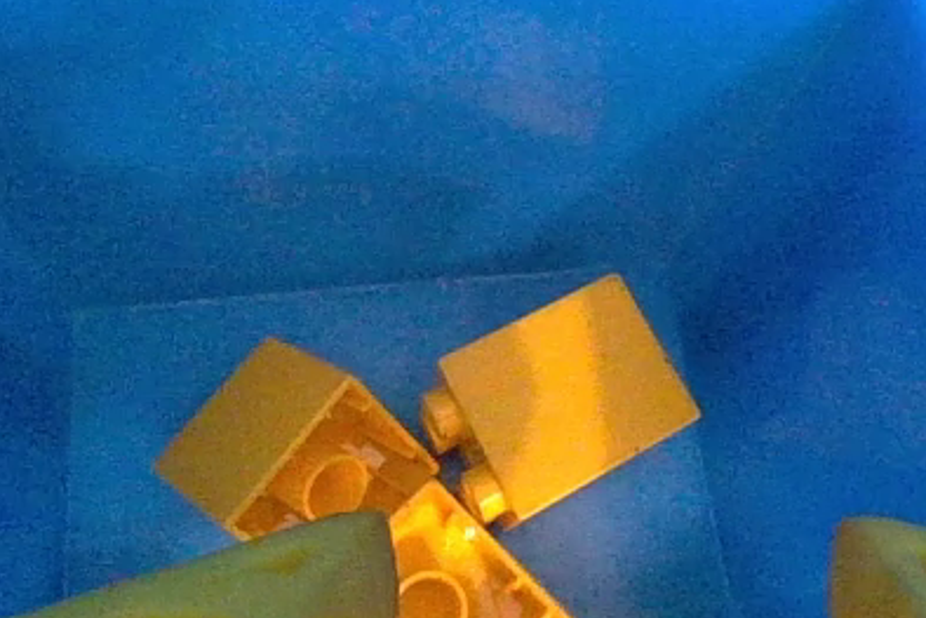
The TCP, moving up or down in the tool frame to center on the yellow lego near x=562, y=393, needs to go 0.03 metres down.
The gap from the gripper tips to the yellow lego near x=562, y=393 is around 0.07 metres.
